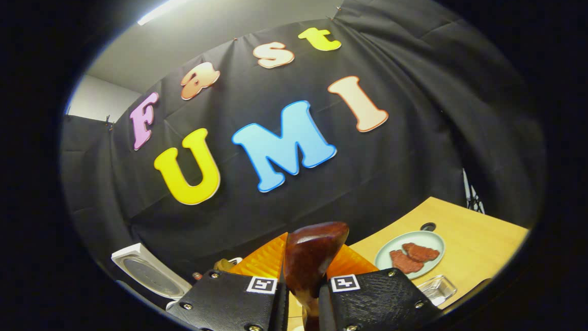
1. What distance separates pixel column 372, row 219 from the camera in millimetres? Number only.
574
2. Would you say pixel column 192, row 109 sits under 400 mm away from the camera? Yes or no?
No.
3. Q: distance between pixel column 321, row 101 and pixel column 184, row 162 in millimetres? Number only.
644
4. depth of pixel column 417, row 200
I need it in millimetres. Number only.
554
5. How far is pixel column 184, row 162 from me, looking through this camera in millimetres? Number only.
589
